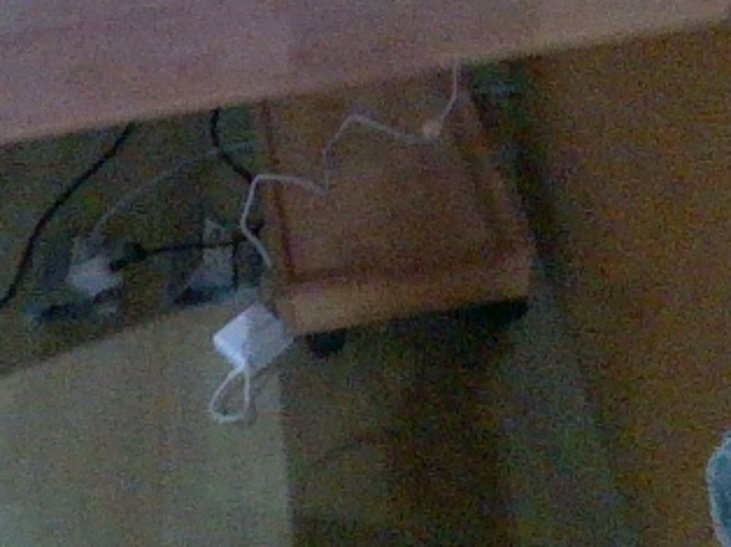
Operator: Length of the straight line joining the surface at (178, 38) and the surface at (173, 387)?
Robot: 83.1 centimeters
Operator: Length of the straight line joining the surface at (22, 478) and the surface at (501, 343)?
Robot: 54.1 centimeters
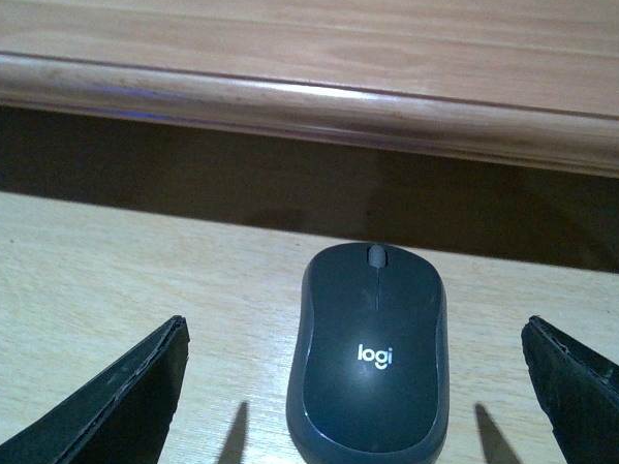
Operator: Length of the straight line joining the surface at (400, 349) and the surface at (132, 42)?
Robot: 16.7 centimeters
Operator: Length of the straight line joining the surface at (60, 55) and the surface at (492, 394)?
Robot: 22.5 centimeters
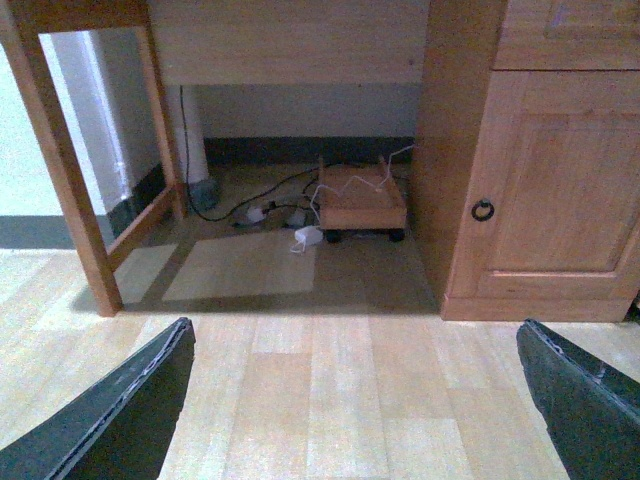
Operator: Length of the straight line joining the surface at (56, 103) and the surface at (614, 37)?
Robot: 93.8 centimeters
Operator: Length of the straight line joining the surface at (537, 359) and the surface at (95, 37)?
Robot: 122.0 centimeters
